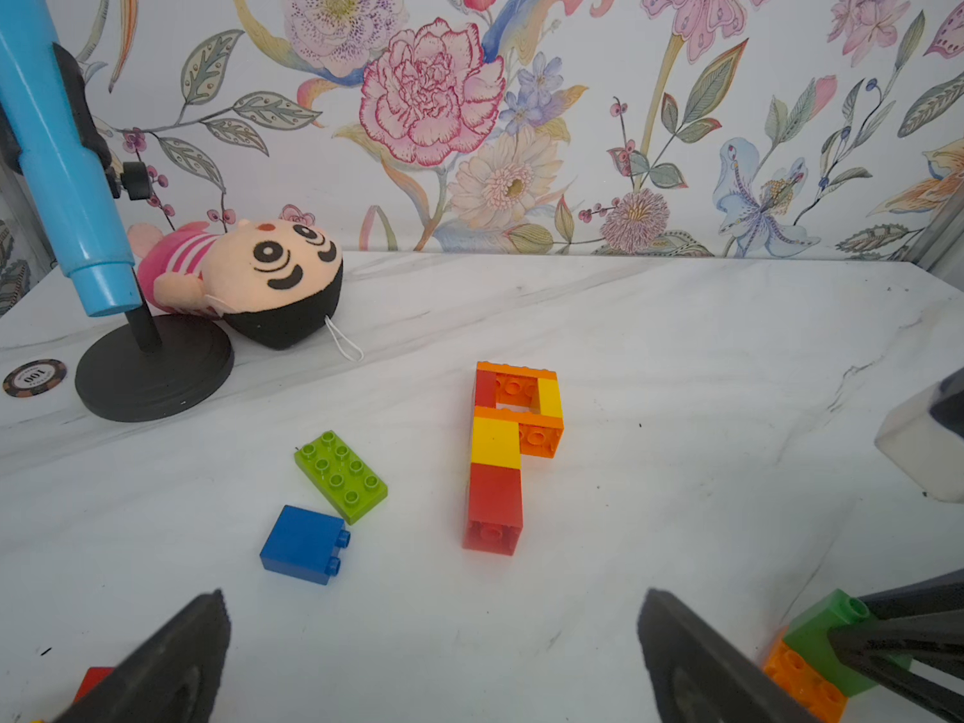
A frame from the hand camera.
Say the depth of the black round stand at (157, 366). It's about 336mm away.
Looking at the blue brick at (306, 537), how wide is it? About 39mm across.
Which is more close to camera, the plush doll at (259, 276) or the blue brick at (306, 537)? The blue brick is the nearer one.
